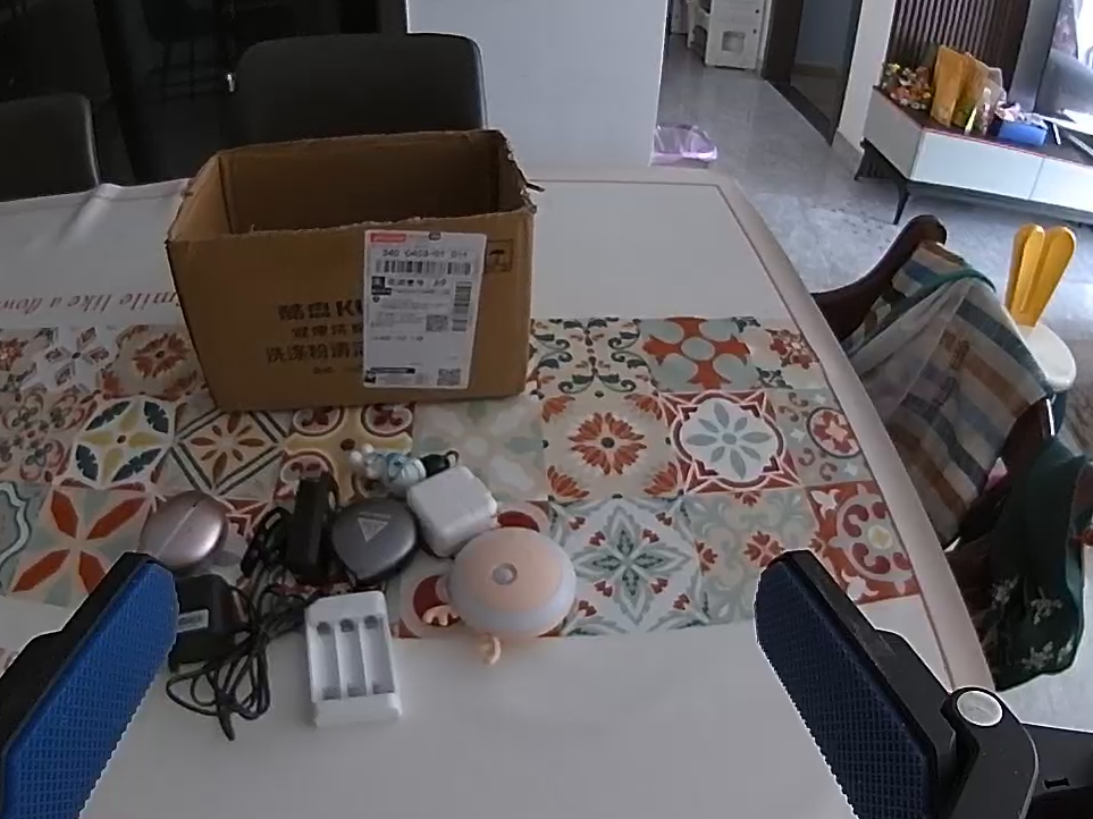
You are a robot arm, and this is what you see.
Scanning this image right to left, as in Arabic, would you reach the silver round case at (190, 526) before or after the centre?
after
Hooking the white battery charger at (351, 659) and towing it leftward across the picture would take it which way, toward the centre or away from the centre?
away from the centre
Which would be more likely to stick out past the edges of a small coaster if placed on it, the open cardboard box at (354, 283) or the white battery charger at (351, 659)?
the open cardboard box
